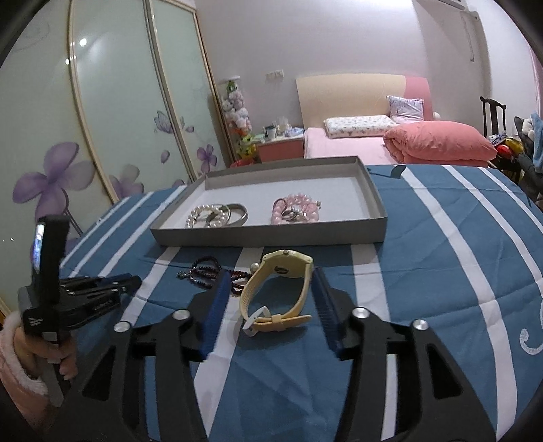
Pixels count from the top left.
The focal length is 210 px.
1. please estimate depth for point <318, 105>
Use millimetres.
1835 mm
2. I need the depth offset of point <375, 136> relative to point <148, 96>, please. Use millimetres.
448 mm
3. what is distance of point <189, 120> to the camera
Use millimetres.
1549 mm
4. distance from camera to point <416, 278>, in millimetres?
162 mm
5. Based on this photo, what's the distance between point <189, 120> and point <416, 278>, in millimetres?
1859 mm
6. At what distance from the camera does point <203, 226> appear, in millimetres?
322 mm
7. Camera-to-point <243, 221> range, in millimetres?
303 mm
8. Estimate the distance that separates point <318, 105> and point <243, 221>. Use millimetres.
1983 mm
